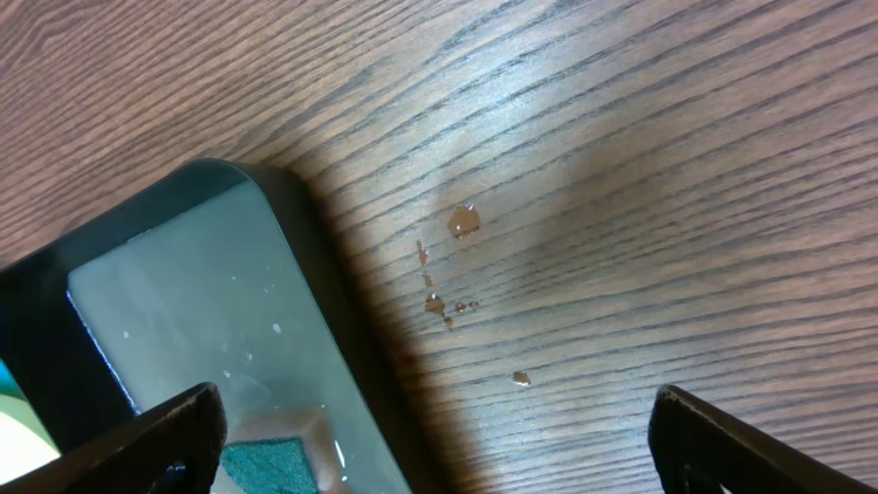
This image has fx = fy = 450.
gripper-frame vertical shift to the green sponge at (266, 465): 11.9 cm down.
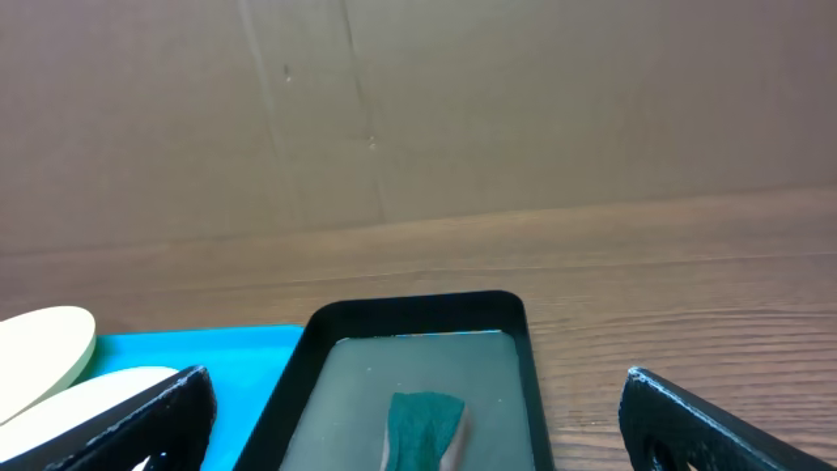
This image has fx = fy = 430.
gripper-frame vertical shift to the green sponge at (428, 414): 15.3 cm down.
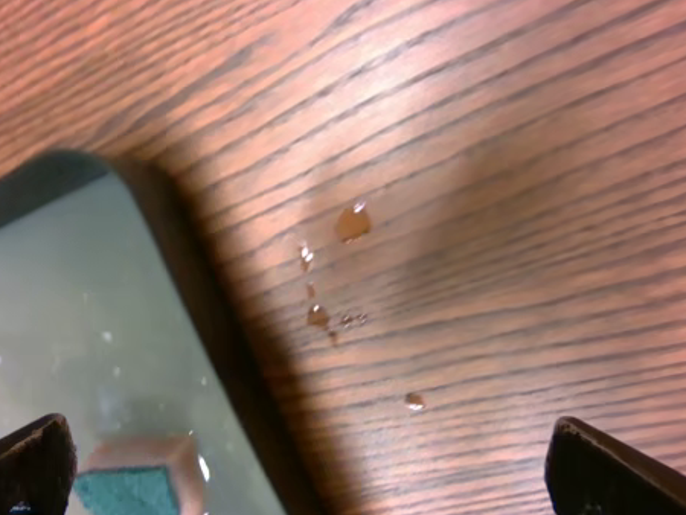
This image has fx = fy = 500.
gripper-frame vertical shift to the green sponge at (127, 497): 11.4 cm down.
